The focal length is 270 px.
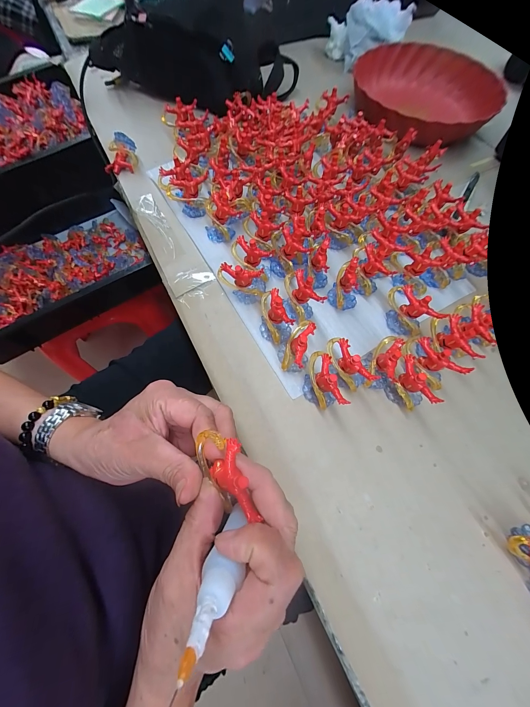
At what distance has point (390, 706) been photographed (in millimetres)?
201

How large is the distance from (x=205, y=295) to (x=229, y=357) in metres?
0.087

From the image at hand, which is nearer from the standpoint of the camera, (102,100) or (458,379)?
(458,379)

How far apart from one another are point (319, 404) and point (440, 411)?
5.14 inches

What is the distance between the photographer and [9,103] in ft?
1.810

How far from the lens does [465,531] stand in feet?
0.770

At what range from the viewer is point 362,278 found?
315 mm

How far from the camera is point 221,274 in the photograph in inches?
11.79

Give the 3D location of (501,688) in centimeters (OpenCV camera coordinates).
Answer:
(17.6, 24.9, 19.9)

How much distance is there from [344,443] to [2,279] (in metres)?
0.723

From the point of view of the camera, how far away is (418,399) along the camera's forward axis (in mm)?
272

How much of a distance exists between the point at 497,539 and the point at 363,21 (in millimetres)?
822

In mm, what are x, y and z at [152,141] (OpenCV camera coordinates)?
(-178, -335, 425)

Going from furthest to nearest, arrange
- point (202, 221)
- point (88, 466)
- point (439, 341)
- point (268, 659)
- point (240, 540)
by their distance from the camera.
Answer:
point (268, 659) > point (202, 221) > point (439, 341) > point (88, 466) > point (240, 540)

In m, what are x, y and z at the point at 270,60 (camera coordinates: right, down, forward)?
(0.009, -0.482, 0.441)

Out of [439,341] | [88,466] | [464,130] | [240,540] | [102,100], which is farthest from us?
[102,100]

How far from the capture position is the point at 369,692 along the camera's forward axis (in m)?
0.205

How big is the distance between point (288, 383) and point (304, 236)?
0.169m

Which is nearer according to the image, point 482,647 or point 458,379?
point 482,647

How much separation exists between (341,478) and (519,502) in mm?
161

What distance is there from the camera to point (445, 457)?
26.0 cm

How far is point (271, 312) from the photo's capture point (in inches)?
10.76

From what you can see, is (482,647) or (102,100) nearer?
(482,647)
